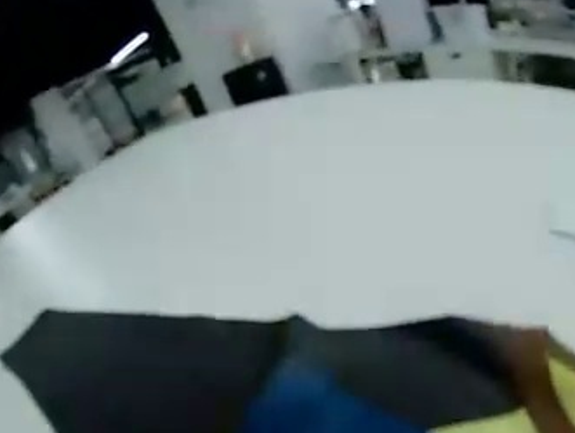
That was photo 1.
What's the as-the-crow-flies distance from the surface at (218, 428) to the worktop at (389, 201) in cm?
Just about 24.6cm.
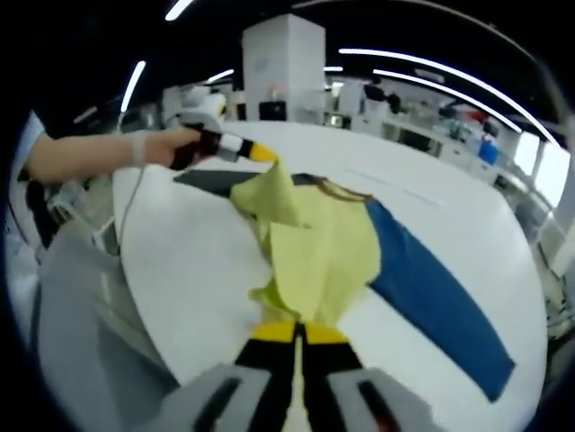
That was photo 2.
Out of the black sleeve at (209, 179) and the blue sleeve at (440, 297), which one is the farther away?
The black sleeve is the farther one.
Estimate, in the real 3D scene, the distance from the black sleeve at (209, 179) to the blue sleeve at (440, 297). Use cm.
About 58.0cm, straight-line.
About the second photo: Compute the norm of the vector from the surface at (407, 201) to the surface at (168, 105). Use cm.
They're about 610.1cm apart.
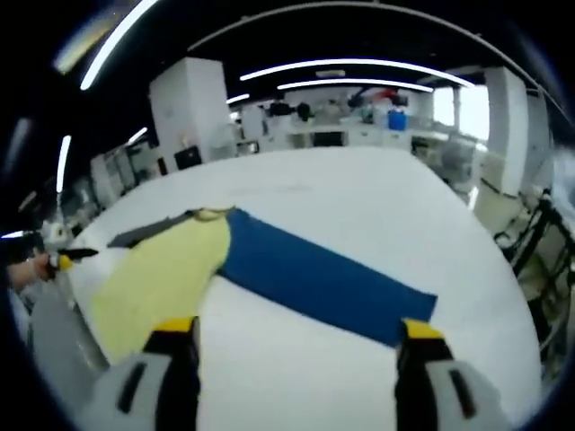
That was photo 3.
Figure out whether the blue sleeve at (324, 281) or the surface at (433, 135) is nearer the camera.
That would be the blue sleeve at (324, 281).
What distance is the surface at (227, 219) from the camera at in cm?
Approximately 42.2cm.
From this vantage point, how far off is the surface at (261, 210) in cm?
Around 44.9cm.
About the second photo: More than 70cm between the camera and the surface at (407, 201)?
no
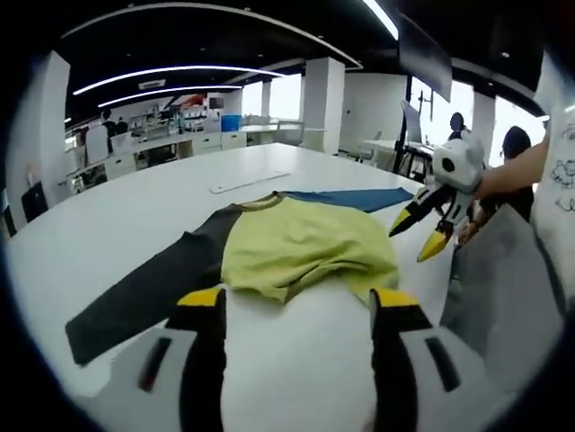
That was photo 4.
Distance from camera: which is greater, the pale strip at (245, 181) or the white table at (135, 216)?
The pale strip.
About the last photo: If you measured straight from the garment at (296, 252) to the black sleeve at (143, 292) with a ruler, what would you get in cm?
approx 25.0cm
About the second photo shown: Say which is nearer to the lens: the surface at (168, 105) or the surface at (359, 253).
The closer one is the surface at (359, 253).
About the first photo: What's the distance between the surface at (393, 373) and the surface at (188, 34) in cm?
Looks like 316.7cm.
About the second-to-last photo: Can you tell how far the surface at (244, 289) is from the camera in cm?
It's roughly 25.4cm from the lens.
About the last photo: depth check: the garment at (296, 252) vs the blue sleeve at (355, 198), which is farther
the blue sleeve
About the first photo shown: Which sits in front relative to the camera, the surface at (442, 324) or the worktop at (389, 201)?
The surface at (442, 324) sits closer.
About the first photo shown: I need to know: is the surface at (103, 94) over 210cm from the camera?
yes
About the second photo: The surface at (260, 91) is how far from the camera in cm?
The depth is 239.1cm.
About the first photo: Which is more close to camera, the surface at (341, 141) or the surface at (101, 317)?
Pretty sure it's the surface at (101, 317).
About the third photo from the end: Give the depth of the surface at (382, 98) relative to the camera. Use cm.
Depth: 314.1cm.
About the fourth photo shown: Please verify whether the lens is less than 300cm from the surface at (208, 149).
yes
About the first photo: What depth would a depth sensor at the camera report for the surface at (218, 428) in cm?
I'd say 15.6cm.
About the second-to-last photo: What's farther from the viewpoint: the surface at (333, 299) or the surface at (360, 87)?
The surface at (360, 87) is further.
